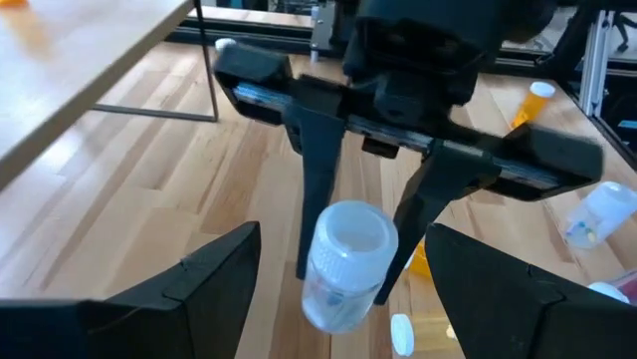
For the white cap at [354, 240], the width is 1.2 in.
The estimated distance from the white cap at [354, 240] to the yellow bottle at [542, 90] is 15.7 in.
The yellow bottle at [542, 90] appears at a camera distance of 15.5 in.
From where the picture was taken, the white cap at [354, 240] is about 4.9 in away.
